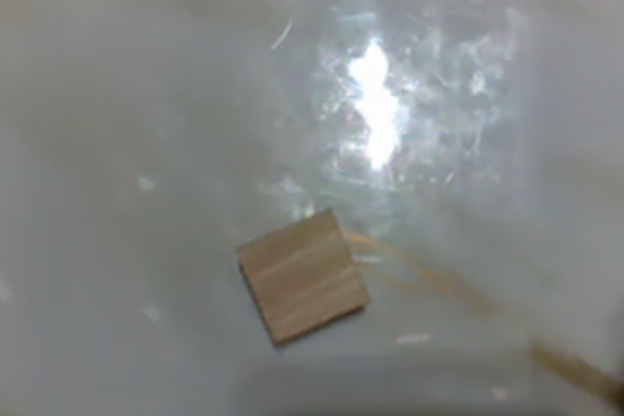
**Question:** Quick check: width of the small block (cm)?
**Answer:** 3.3

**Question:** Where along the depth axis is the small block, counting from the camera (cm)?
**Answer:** 33.5

